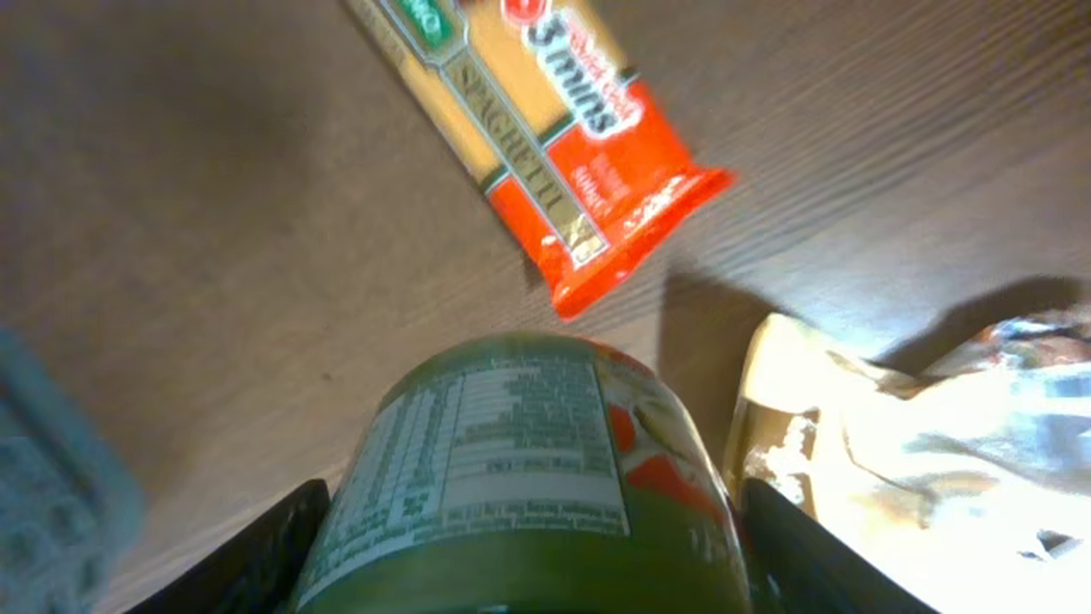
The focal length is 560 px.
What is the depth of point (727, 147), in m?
0.264
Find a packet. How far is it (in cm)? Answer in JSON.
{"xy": [532, 94], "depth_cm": 23.3}
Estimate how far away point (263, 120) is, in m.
0.264
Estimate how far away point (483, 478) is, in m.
0.067
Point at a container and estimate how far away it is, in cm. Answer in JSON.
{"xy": [532, 497], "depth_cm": 6.4}
